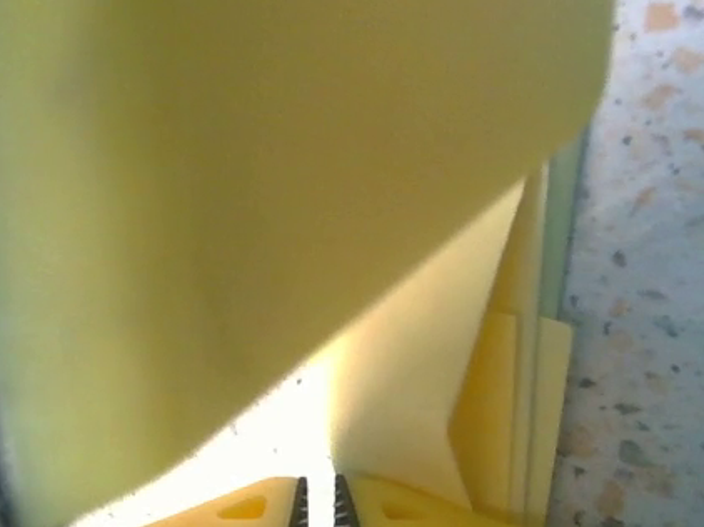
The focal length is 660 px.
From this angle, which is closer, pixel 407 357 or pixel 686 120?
pixel 686 120

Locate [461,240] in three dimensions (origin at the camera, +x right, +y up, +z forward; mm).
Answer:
(13, 3, 80)

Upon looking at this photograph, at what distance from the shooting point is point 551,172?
73 millimetres

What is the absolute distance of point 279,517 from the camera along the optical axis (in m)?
0.07

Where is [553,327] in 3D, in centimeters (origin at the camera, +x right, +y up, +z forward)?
(2.3, -0.7, 7.6)

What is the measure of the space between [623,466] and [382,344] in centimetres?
3.2

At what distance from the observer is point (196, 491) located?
0.413 ft

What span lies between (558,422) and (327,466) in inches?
1.53

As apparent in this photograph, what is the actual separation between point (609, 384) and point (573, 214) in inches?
0.76

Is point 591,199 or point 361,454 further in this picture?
point 361,454

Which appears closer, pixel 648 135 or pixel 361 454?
pixel 648 135

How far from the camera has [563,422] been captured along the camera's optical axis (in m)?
0.08

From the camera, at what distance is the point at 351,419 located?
9.4cm

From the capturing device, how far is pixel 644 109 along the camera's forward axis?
0.220 ft

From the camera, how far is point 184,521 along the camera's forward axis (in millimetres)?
73

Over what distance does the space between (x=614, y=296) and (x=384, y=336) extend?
0.097 feet

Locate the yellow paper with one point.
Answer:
(261, 110)

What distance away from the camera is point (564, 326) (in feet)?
0.25
